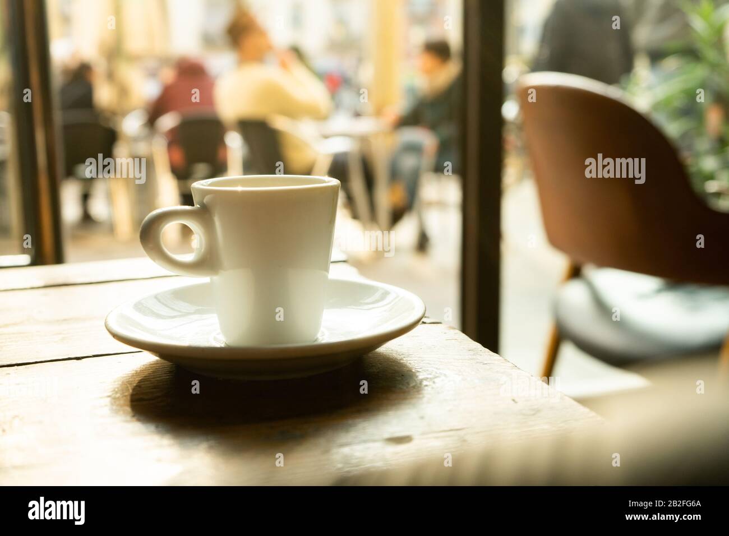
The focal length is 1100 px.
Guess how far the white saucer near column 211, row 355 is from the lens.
Approximately 407 millimetres
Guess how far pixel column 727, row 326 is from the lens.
Approximately 625 millimetres
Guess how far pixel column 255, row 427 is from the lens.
Approximately 398 millimetres
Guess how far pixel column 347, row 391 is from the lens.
Approximately 413 millimetres
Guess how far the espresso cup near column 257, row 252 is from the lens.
Approximately 421 millimetres
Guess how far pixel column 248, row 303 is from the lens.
Approximately 424 millimetres
